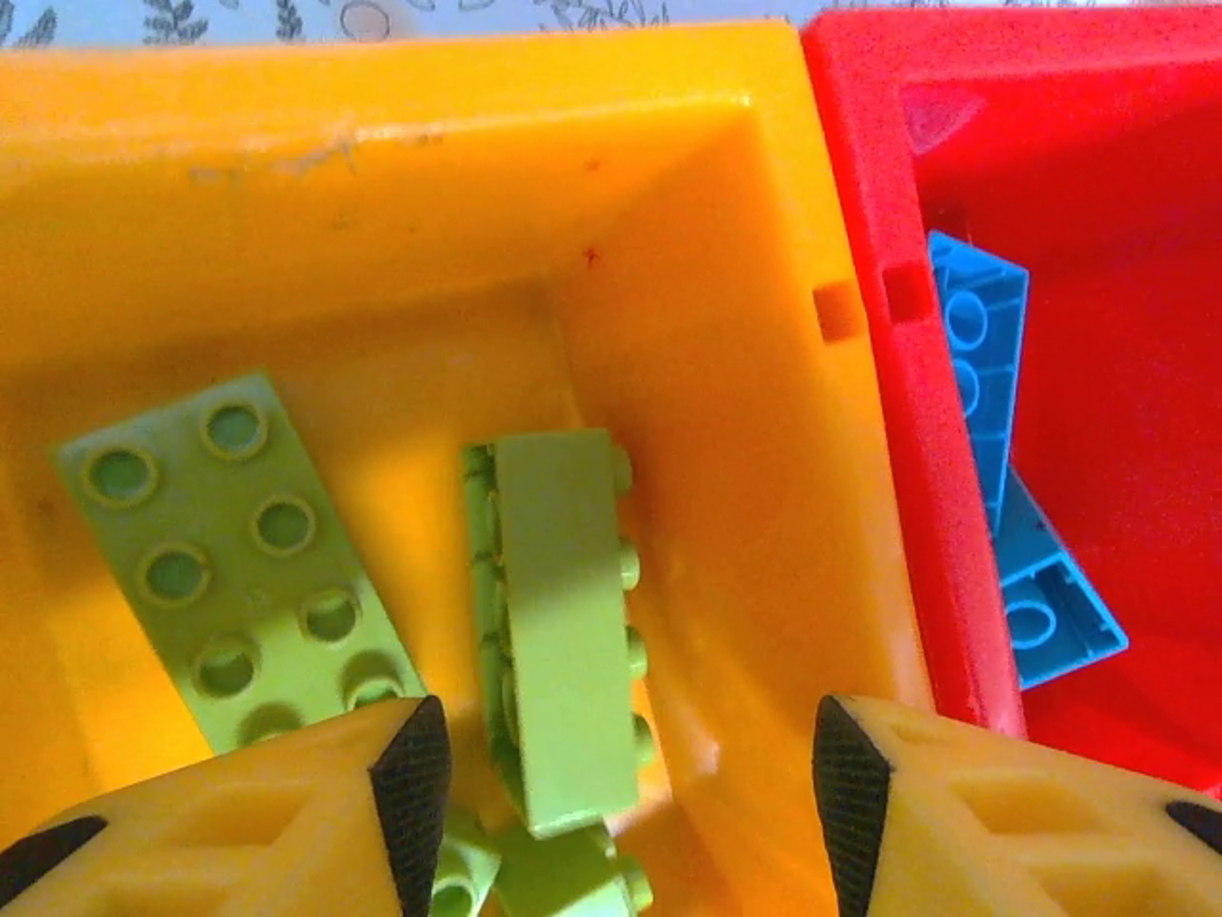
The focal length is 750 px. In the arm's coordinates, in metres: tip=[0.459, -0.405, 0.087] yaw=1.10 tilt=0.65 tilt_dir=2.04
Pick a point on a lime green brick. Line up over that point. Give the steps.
Lime green brick: pixel (564, 614)
Where the gripper would land: (560, 685)
Error right in the picture ≈ 0.001 m
Error up in the picture ≈ 0.012 m
Picture right, in the arm's axes = (cos(yaw), sin(yaw)) = (cos(1.10), sin(1.10)) = (0.454, 0.891)
Picture up, in the arm's axes = (-sin(yaw), cos(yaw)) = (-0.891, 0.454)
Move = error right * picture right + error up * picture up = 0.001 * (0.454, 0.891) + 0.012 * (-0.891, 0.454) = (-0.010, 0.006) m
Goal = tip + move = (0.459, -0.405) + (-0.010, 0.006) = (0.449, -0.399) m
Distance to move = sqrt((-0.010)^2 + 0.006^2) = 0.012 m
Already lined up (within 0.02 m)? 0.012 < 0.02, so yes
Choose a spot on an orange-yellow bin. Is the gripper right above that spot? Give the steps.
Orange-yellow bin: pixel (726, 232)
Where the gripper would land: (560, 685)
Error right in the picture ≈ 0.011 m
Error up in the picture ≈ 0.063 m
Picture right, in the arm's axes = (cos(yaw), sin(yaw)) = (cos(1.10), sin(1.10)) = (0.454, 0.891)
Picture up, in the arm's axes = (-sin(yaw), cos(yaw)) = (-0.891, 0.454)
Move = error right * picture right + error up * picture up = 0.011 * (0.454, 0.891) + 0.063 * (-0.891, 0.454) = (-0.051, 0.038) m
Goal = tip + move = (0.459, -0.405) + (-0.051, 0.038) = (0.408, -0.367) m
Distance to move = sqrt((-0.051)^2 + 0.038^2) = 0.064 m
Lined up (within 0.02 m)? 0.064 >= 0.02, so no
